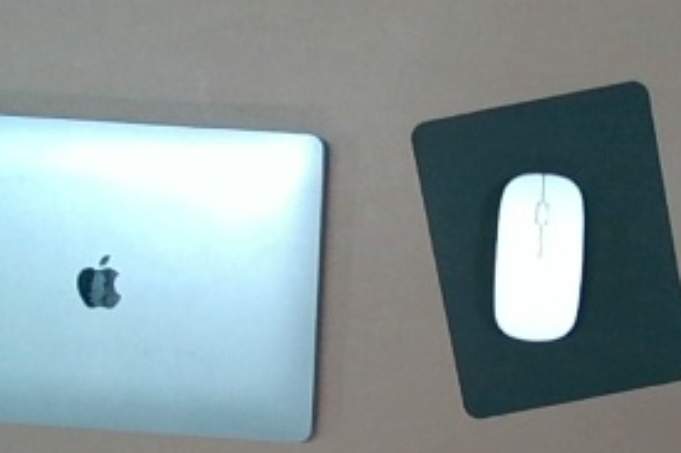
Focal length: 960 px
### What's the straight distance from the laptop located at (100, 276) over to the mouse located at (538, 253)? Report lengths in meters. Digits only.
0.300

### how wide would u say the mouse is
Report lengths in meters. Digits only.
0.058

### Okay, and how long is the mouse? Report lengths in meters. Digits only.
0.111

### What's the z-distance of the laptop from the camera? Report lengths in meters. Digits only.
0.657

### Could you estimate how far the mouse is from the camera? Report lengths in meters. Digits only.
0.643

